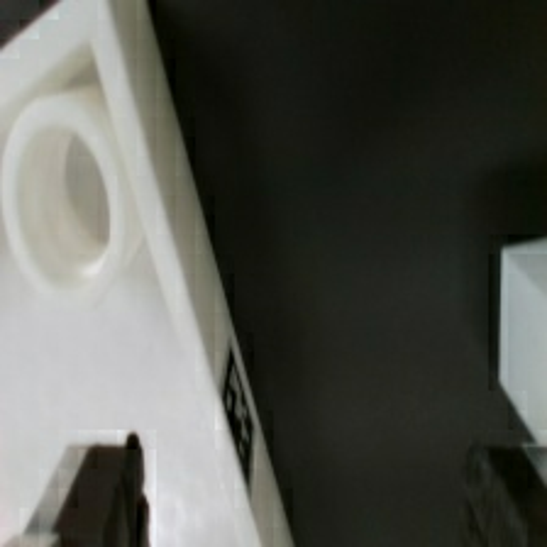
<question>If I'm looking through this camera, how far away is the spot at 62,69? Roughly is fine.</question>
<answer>105 mm</answer>
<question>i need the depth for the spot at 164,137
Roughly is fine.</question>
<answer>116 mm</answer>
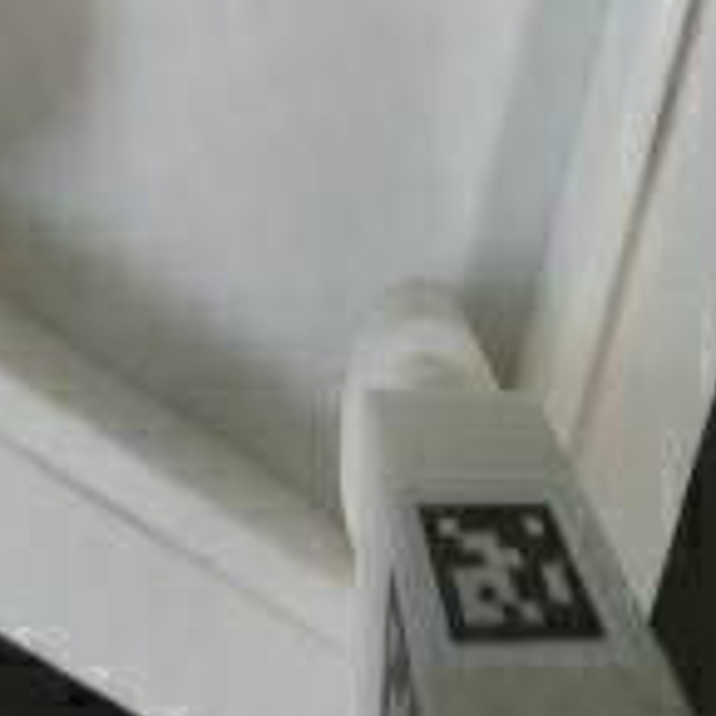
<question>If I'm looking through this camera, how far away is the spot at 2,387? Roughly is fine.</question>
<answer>151 mm</answer>
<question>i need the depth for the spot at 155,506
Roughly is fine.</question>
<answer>154 mm</answer>
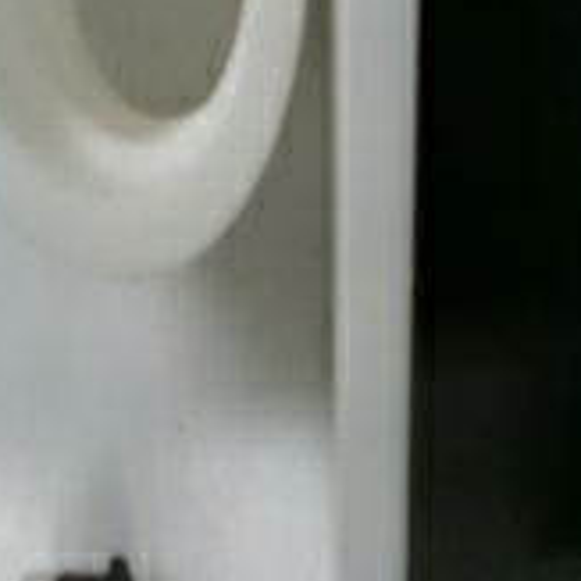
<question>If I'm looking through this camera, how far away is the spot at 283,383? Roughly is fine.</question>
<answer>83 mm</answer>
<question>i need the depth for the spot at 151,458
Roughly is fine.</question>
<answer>86 mm</answer>
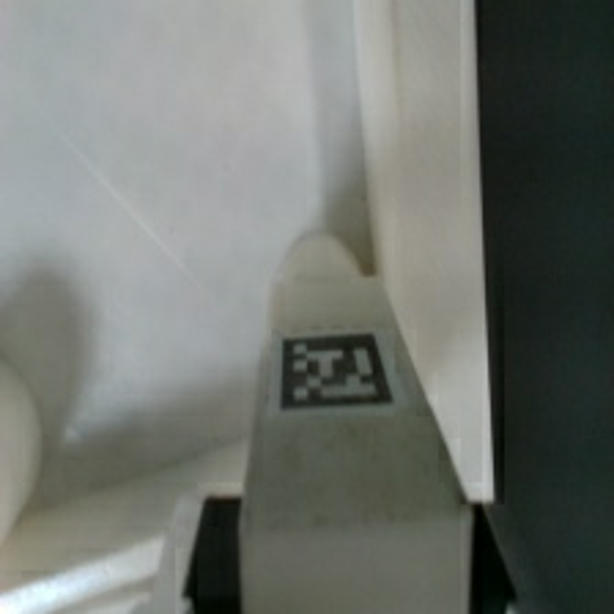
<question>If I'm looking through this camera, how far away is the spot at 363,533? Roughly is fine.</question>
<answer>61 mm</answer>
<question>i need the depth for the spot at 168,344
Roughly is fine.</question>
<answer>148 mm</answer>
